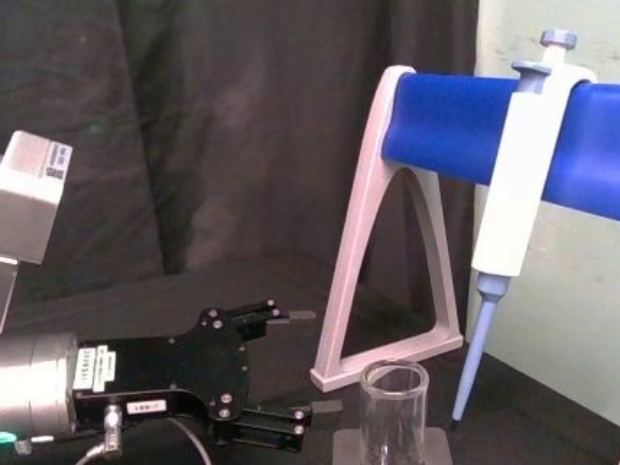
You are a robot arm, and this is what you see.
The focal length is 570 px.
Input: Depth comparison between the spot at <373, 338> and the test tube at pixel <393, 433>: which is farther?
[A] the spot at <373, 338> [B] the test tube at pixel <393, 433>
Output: [A]
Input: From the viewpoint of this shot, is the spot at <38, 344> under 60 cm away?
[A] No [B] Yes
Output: [B]
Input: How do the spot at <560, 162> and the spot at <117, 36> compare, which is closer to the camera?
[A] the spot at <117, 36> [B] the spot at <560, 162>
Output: [B]
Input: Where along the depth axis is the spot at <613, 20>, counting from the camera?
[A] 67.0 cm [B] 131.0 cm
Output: [A]
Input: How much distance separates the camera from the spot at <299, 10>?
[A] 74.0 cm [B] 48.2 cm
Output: [A]
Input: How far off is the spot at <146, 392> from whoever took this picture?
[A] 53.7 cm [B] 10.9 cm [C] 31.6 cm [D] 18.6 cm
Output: [C]
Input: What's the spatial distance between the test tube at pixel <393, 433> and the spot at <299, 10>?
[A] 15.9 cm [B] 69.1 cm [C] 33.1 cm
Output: [B]
